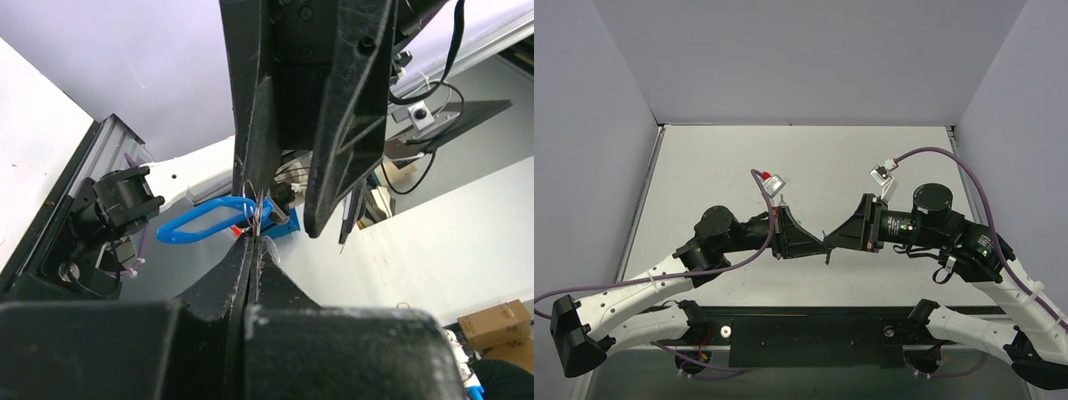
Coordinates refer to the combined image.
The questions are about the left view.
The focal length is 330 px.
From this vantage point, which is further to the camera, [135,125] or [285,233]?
[285,233]

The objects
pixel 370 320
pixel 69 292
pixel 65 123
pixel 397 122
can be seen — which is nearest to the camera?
pixel 370 320

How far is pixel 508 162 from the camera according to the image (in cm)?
244.4

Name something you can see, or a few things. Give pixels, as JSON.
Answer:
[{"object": "blue keyring", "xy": [200, 222]}]

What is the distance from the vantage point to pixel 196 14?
0.584 meters

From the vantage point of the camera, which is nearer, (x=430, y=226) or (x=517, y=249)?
(x=517, y=249)

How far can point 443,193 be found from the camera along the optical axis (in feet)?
8.372

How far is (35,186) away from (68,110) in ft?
0.636

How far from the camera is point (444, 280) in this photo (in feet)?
6.880

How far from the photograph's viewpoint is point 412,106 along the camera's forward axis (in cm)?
68.9

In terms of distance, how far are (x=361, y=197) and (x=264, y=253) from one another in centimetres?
62.0

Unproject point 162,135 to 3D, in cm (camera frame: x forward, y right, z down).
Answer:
(74.9, -23.5, -15.6)

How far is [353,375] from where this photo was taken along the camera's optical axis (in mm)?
29

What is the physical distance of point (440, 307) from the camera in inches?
79.63

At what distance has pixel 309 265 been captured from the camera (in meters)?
2.676

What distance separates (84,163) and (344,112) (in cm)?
56.1

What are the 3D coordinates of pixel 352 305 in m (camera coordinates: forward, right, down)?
(2.300, 0.614, 0.715)

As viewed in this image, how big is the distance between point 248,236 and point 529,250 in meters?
2.445
